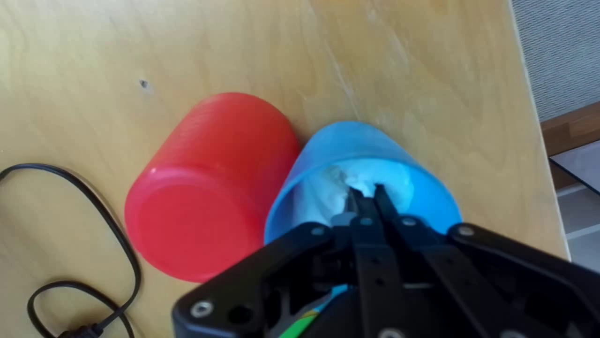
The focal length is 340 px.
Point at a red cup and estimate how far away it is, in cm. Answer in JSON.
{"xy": [205, 189], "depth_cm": 12.6}
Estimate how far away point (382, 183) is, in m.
0.16
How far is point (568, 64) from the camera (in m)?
0.91
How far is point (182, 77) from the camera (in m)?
0.19
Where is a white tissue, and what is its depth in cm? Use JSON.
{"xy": [321, 190], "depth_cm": 17.1}
